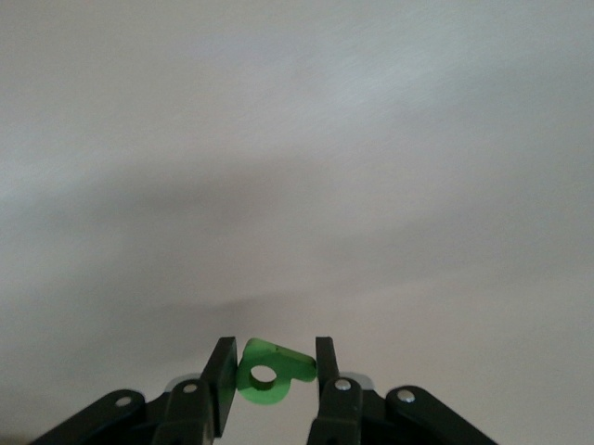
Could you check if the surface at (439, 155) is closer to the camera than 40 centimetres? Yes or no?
yes
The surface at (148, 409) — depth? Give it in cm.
~11 centimetres
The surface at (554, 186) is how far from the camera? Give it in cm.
~25 centimetres
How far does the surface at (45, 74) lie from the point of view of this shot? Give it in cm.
~21 centimetres
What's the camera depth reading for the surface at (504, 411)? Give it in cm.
~29 centimetres
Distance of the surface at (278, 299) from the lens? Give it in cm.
~25 centimetres
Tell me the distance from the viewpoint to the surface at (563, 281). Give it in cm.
~27 centimetres
